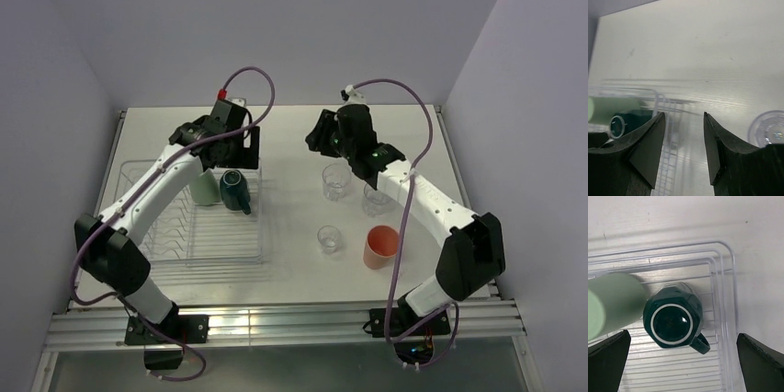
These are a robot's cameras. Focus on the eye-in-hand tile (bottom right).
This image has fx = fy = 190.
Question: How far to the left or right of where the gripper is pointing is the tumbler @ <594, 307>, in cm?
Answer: The left/right gap between the gripper fingers and the tumbler @ <594, 307> measures 9.0 centimetres to the left.

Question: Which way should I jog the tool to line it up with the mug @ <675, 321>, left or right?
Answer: In this image, the mug @ <675, 321> sits on the gripper's left.

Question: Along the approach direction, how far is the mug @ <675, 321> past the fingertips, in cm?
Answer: Projected onto the approach axis, the distance from the fingertips to the mug @ <675, 321> comes to 4.5 centimetres.

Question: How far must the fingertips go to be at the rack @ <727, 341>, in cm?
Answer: The gap from the gripper tips to the rack @ <727, 341> is around 22.1 centimetres.

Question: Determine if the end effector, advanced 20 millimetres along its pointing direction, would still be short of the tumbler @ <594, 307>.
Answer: Yes

